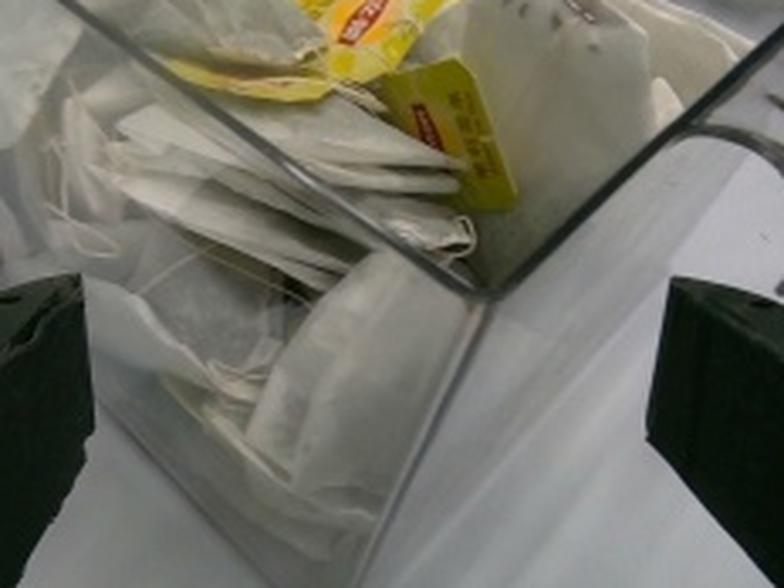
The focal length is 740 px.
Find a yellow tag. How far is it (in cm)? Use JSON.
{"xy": [434, 99], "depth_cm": 12.2}
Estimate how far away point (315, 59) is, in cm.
13.8
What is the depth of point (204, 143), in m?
0.115
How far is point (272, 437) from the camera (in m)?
0.113
